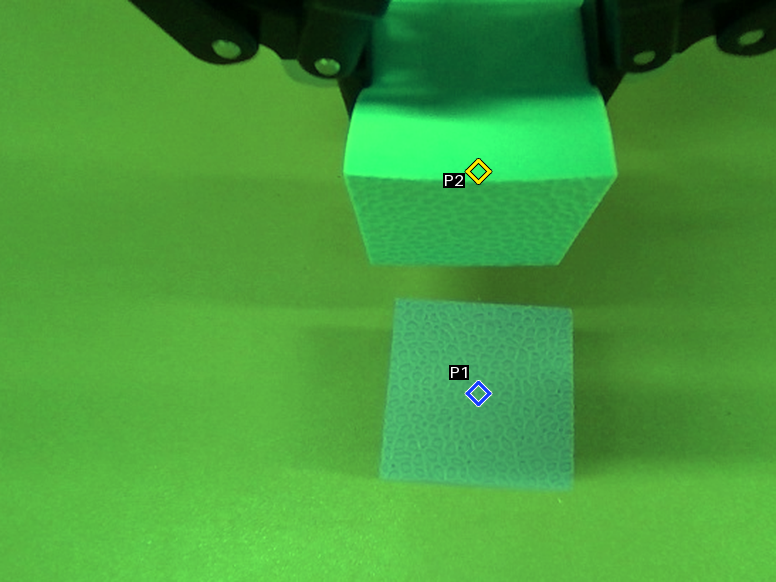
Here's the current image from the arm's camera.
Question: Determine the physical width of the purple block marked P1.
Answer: About 59mm.

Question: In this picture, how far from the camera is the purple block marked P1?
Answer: Looks like 171mm.

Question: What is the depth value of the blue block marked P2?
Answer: The camera is 119mm from the blue block marked P2.

